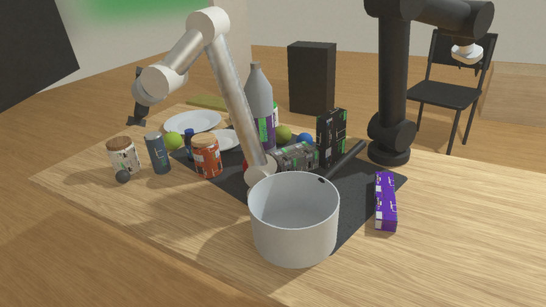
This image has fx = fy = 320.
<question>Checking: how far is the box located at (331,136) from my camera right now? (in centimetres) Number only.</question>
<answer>94.3</answer>
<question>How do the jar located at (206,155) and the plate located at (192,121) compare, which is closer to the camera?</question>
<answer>jar</answer>
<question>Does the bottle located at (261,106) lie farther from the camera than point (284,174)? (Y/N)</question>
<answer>Y.</answer>
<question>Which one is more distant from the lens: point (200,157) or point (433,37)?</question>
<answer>point (433,37)</answer>
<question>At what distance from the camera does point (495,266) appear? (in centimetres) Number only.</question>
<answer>64.9</answer>
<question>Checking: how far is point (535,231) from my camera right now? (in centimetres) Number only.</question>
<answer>72.2</answer>
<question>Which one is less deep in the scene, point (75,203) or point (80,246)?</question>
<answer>point (75,203)</answer>
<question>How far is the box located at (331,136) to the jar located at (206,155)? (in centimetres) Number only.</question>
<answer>36.8</answer>
